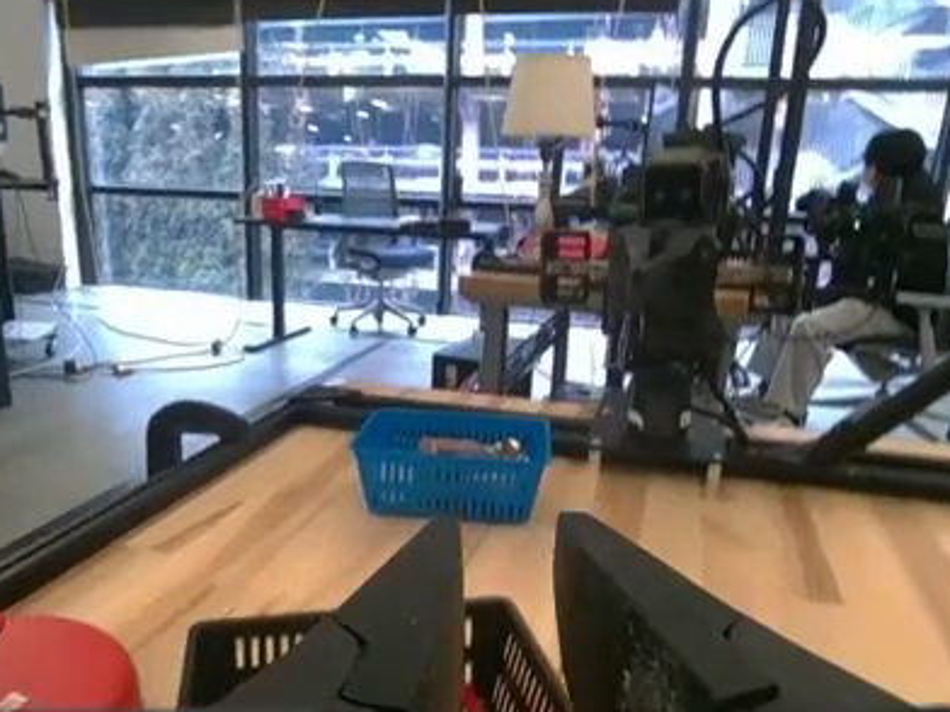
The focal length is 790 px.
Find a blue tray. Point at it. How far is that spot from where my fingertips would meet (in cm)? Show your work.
Where the fingertips would meet: at (516, 546), depth ≈ 11.0 cm
Blue tray: at (420, 485), depth ≈ 60.7 cm
Forward = object depth − fingertip depth = 60.7 − 11.0 = 49.7 cm
Right of the fingertips ≈ -2.8 cm
Down from the fingertips ≈ 4.0 cm
Total distance = √(forward² + right² + down²) = √(49.7² + (-2.8)² + 4.0²) = 49.9 cm
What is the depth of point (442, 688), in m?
0.069
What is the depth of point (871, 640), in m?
0.465
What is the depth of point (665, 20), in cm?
420.8
